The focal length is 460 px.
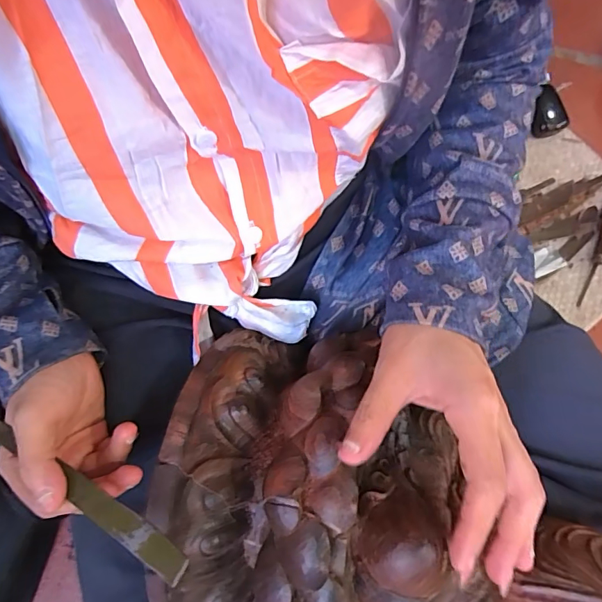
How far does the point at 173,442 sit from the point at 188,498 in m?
0.03

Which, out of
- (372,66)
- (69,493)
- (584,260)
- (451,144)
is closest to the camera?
(372,66)

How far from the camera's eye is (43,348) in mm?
291

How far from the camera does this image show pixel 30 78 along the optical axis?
7.44 inches

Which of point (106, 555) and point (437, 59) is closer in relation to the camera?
point (437, 59)

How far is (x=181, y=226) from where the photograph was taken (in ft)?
0.94

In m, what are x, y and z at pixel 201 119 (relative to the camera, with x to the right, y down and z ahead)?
(-0.052, -0.094, 0.237)

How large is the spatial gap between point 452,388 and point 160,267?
0.652 feet

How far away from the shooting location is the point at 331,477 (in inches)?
10.36

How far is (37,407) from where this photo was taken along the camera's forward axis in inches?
10.41

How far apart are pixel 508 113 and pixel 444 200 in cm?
7.7

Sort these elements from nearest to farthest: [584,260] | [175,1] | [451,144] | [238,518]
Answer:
[175,1], [238,518], [451,144], [584,260]

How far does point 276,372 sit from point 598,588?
0.24m

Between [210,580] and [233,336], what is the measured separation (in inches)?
6.35

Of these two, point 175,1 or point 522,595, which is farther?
point 522,595

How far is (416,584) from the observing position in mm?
248

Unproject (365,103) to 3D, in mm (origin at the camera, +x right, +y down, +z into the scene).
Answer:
(32, -102, 243)

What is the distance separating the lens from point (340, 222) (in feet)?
1.23

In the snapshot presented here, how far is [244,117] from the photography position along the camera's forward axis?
24.1 cm

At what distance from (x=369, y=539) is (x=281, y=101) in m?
0.24

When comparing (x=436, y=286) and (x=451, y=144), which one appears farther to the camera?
(x=451, y=144)

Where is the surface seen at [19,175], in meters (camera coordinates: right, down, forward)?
(-0.145, -0.064, 0.228)

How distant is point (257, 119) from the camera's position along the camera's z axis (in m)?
0.24
